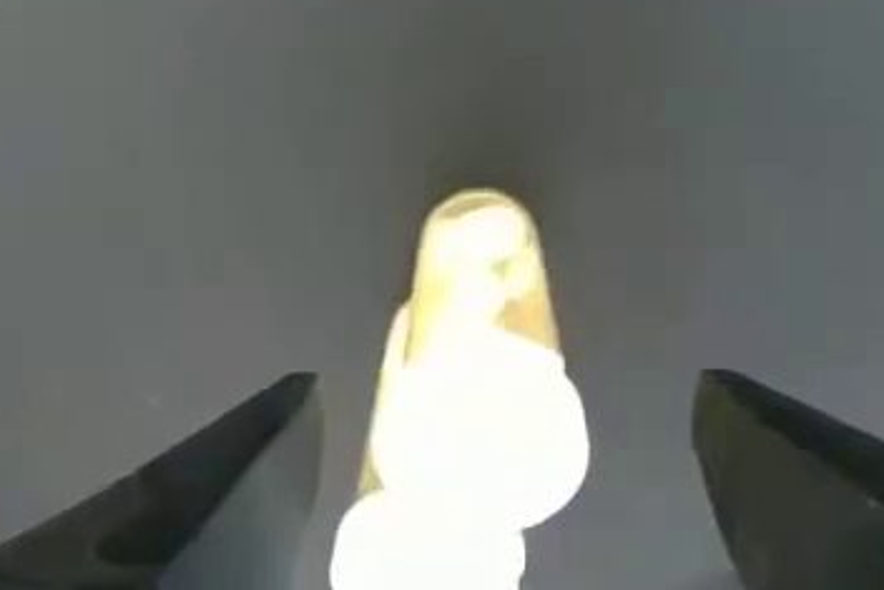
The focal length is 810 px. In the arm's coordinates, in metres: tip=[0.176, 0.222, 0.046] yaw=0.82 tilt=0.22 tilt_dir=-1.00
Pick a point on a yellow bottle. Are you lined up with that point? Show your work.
Yellow bottle: at (470, 372)
Where the gripper would land: (507, 400)
Error right in the picture ≈ -0.005 m
Error up in the picture ≈ 0.005 m
Picture right, in the arm's axes = (cos(yaw), sin(yaw)) = (cos(0.82), sin(0.82)) = (0.682, 0.731)
Picture up, in the arm's axes = (-sin(yaw), cos(yaw)) = (-0.731, 0.682)
Move = error right × picture right + error up × picture up = -0.005 × (0.682, 0.731) + 0.005 × (-0.731, 0.682) = (-0.007, 0.000) m
Goal = tip + move = (0.176, 0.222) + (-0.007, 0.000) = (0.169, 0.222) m
Distance to move = √((-0.007)² + 0.000²) = 0.007 m
Lined up (within 0.02 m)? 0.007 < 0.02, so yes
